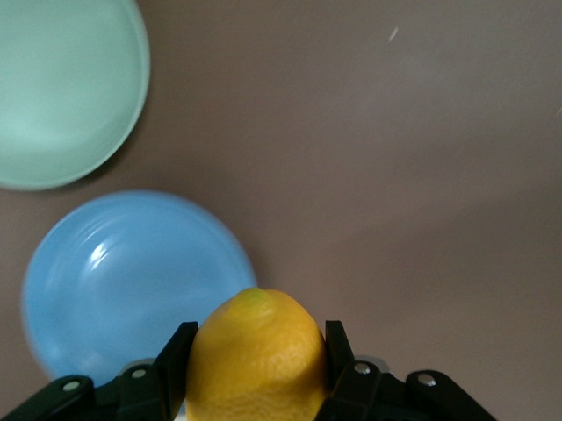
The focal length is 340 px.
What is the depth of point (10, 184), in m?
0.277
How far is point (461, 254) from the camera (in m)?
0.306
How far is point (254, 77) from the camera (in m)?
0.294
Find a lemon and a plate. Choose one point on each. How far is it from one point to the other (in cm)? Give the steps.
Lemon: at (256, 367), depth ≈ 12.0 cm
Plate: at (139, 262), depth ≈ 30.3 cm
Difference across the image ≈ 12.0 cm
Depth difference = 30.3 - 12.0 = 18.3 cm
Straight-line distance = √(difference across the image² + depth difference²) = √(12.0² + 18.3²) = 21.9 cm
